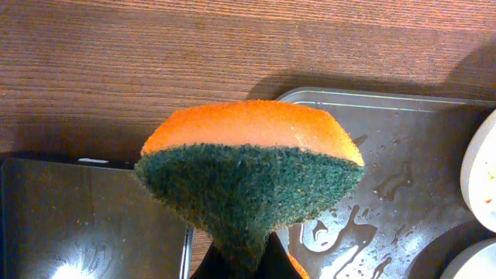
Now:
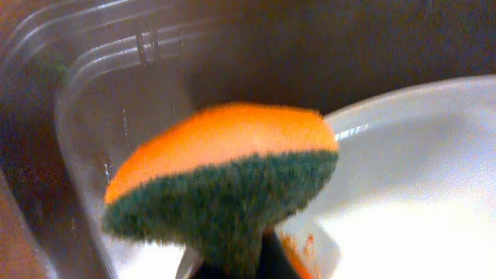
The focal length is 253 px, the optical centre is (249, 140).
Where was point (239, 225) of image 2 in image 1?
on the gripper
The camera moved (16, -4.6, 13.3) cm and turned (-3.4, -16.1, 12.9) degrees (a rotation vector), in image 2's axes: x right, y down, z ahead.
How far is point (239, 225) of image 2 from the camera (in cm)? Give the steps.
Match in image 1: it moves with the camera, so can't triangulate
Estimated depth ≈ 6.7 cm
